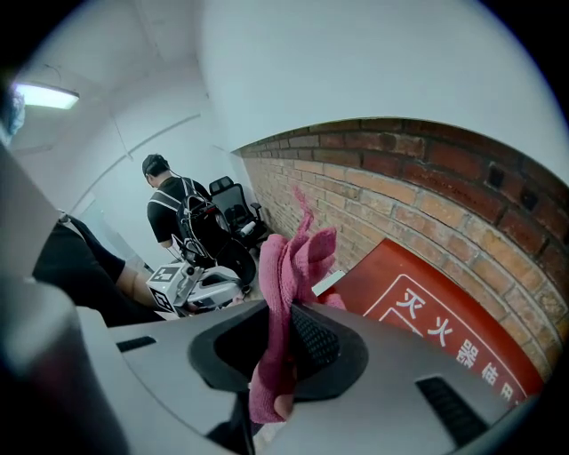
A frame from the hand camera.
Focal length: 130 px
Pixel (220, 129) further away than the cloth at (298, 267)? Yep.
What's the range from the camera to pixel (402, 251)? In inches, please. Roughly 4.8 in.
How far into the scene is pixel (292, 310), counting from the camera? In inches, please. Roughly 3.6 in.
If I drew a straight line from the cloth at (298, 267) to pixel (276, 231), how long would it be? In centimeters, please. Roughly 172.7 cm.
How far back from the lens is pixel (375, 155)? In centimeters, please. Roughly 28.6 cm.
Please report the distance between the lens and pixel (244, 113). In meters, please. Roughly 0.580 m.
